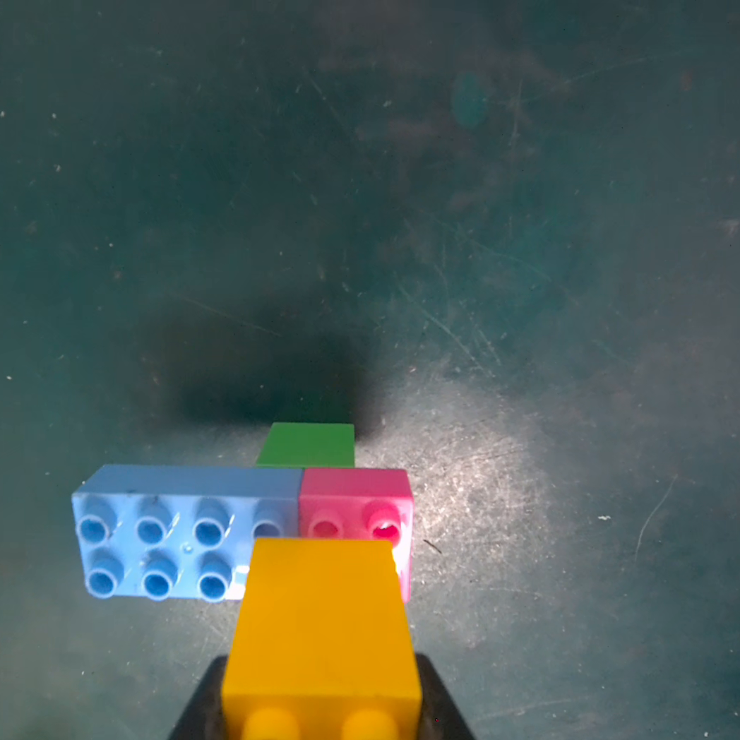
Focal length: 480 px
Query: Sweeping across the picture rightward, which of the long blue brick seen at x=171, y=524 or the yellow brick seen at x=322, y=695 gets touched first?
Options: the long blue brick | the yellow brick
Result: the long blue brick
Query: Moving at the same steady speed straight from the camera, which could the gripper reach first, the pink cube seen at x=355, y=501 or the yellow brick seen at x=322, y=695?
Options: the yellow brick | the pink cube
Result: the yellow brick
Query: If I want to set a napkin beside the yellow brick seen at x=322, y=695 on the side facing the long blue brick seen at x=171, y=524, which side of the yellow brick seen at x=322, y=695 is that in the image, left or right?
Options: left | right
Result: left
